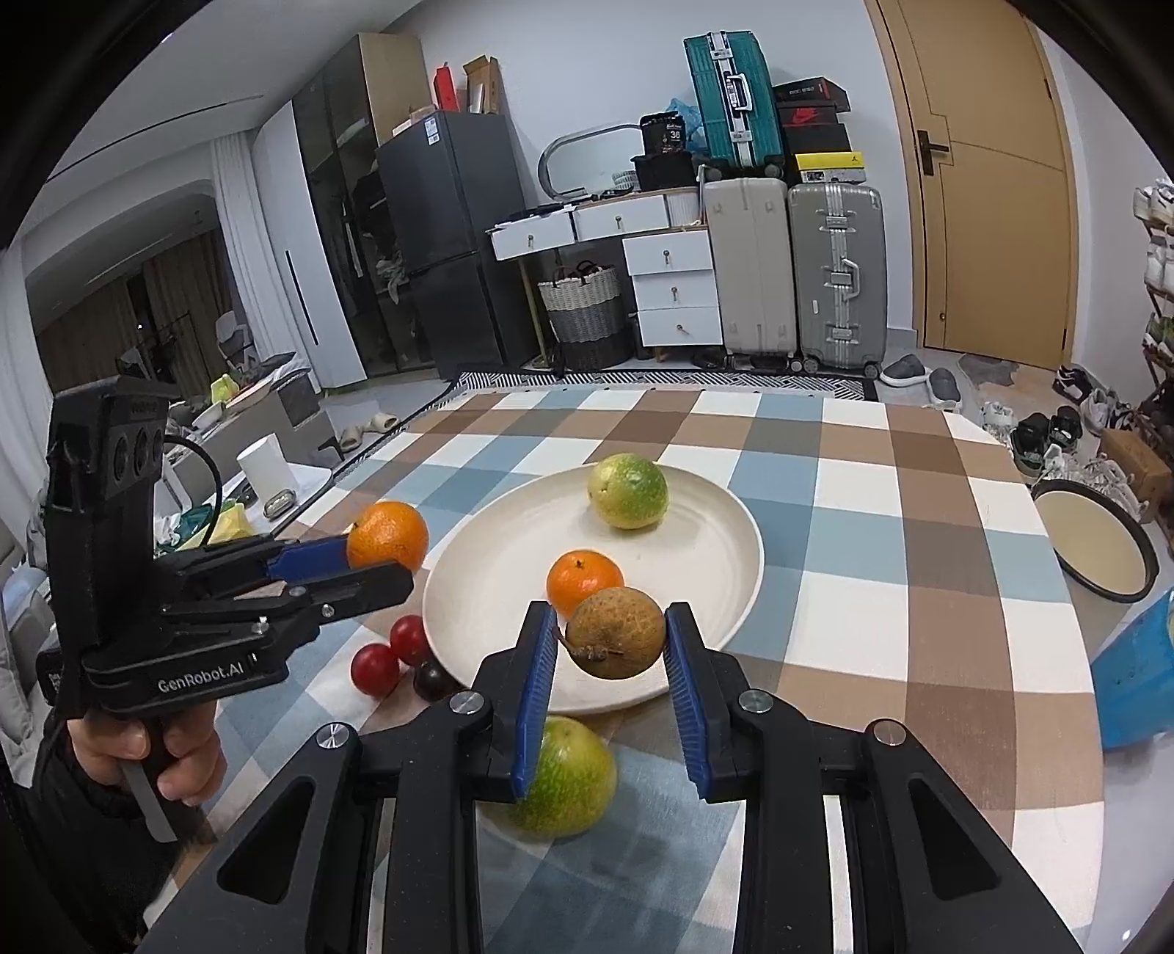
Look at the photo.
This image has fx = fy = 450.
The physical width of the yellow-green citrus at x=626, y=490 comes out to 5 cm.
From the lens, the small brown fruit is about 11 cm away.
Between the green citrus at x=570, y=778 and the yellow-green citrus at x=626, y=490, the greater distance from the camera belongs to the yellow-green citrus.
